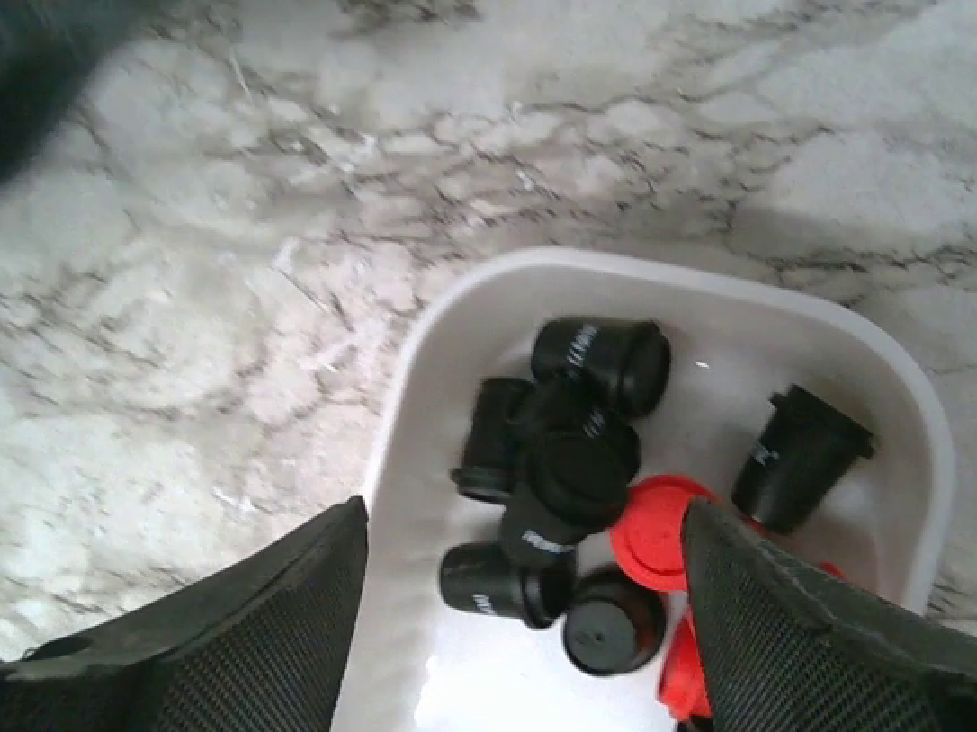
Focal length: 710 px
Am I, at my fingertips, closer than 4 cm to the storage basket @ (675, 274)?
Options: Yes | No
No
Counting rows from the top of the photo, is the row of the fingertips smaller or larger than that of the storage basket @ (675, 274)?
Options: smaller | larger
larger
